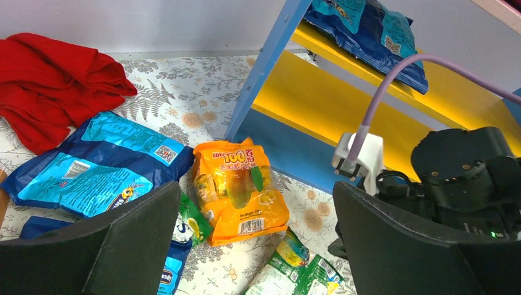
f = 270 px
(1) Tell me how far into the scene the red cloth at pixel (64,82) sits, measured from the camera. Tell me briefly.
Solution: The red cloth at pixel (64,82) sits about 41.3 cm away.
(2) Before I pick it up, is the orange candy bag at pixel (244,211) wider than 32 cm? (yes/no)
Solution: no
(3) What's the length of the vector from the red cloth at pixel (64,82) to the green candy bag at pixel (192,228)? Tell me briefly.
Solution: 30.7 cm or so.
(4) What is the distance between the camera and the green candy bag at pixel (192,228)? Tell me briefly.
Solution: Roughly 40.4 cm.
